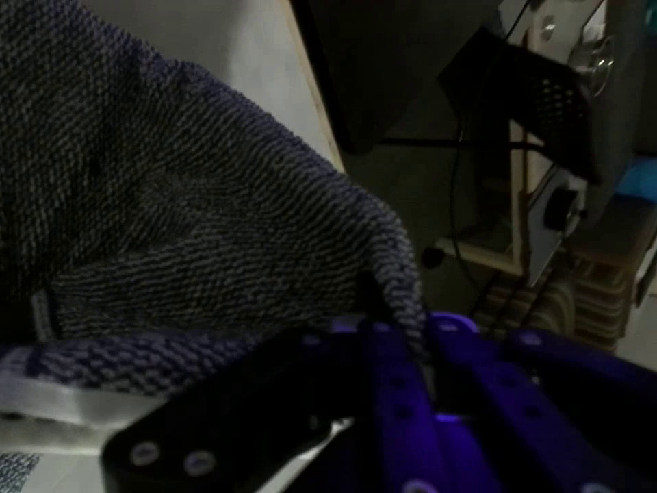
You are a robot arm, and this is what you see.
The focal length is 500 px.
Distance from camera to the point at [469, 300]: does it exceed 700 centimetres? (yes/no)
No.

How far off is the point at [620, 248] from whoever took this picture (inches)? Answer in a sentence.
Seen from the camera, the point at [620, 248] lies at a depth of 139.4 inches.

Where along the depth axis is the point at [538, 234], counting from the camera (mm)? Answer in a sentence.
Along the camera's viewing axis, the point at [538, 234] is 2352 millimetres out.

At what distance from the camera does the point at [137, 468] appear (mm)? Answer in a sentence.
Along the camera's viewing axis, the point at [137, 468] is 79 millimetres out.

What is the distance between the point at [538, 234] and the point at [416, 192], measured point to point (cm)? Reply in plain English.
Straight-line distance, the point at [538, 234] to the point at [416, 192]: 59.8 centimetres.

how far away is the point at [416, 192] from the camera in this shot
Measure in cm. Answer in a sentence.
The point at [416, 192] sits 227.0 centimetres from the camera.

